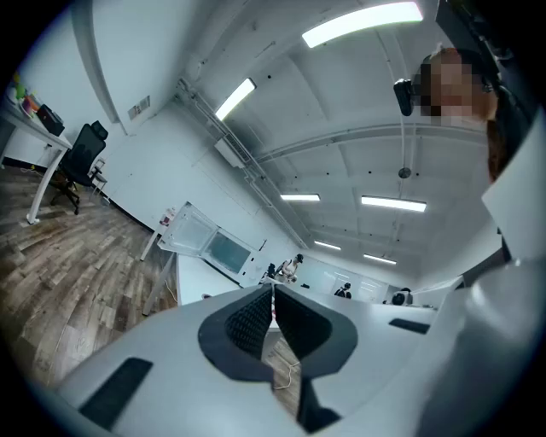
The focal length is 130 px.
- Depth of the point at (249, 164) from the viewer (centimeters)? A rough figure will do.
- 356 cm
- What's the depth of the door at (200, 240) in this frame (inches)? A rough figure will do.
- 28 in
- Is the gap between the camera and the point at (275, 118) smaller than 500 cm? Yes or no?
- yes
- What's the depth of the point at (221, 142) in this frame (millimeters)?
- 2846 mm
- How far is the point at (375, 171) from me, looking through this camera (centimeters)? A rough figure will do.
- 230 cm
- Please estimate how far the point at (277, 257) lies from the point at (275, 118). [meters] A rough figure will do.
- 5.11 m
